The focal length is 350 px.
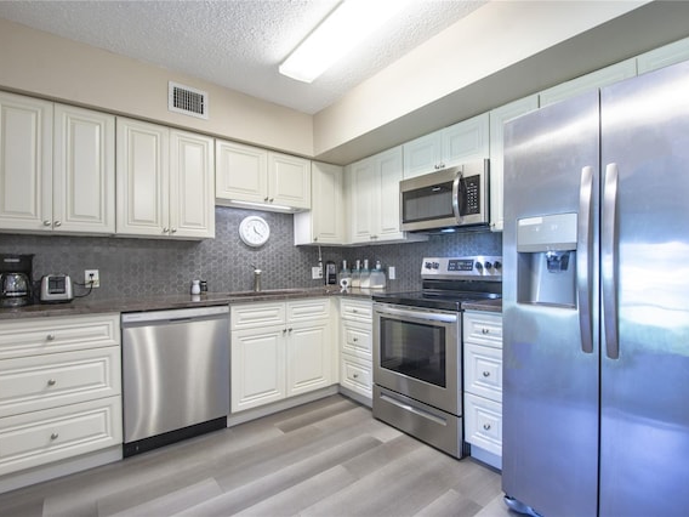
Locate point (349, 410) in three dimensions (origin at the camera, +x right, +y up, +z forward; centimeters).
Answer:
(5, -123, 279)

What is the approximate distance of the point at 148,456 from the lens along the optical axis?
219 cm

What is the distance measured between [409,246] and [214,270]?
5.79 feet

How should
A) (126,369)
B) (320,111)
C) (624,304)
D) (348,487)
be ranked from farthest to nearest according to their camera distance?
(320,111) → (126,369) → (348,487) → (624,304)

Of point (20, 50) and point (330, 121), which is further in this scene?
point (330, 121)

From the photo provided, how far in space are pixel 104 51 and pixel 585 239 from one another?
117 inches

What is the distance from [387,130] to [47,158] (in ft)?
7.29

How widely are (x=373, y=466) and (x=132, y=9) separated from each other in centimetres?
291

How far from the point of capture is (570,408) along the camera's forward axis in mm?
1358

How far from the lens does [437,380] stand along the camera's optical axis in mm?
2158

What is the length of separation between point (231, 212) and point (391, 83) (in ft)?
5.82

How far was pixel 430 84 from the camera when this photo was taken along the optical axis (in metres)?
2.16

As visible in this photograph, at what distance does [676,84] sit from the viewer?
1106mm

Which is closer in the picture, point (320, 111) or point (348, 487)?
point (348, 487)

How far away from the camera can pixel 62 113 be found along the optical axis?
2260mm

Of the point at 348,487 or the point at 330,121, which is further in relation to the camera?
the point at 330,121

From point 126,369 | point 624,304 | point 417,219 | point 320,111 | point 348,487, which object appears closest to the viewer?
point 624,304

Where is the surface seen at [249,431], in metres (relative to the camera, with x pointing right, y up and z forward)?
(-0.67, -1.23, 2.50)

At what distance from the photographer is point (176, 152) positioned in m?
2.66

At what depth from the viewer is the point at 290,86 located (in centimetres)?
274

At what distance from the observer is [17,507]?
68.9 inches

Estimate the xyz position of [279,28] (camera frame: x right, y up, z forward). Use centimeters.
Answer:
(-38, 137, 208)

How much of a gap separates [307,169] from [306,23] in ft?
4.66
